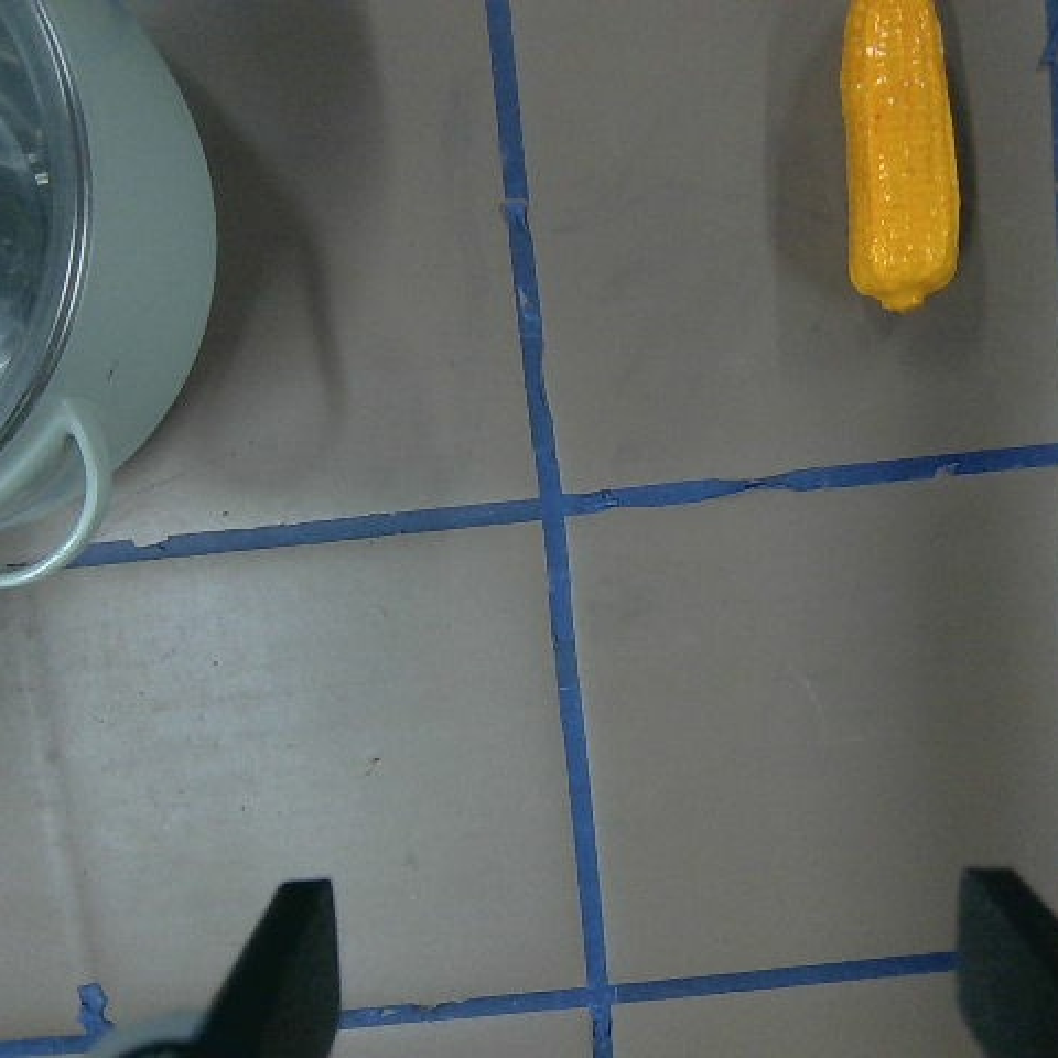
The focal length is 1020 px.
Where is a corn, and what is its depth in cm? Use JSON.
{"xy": [904, 203], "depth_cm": 39.9}
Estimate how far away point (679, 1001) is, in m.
0.49
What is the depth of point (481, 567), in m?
0.46
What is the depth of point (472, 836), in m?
0.48
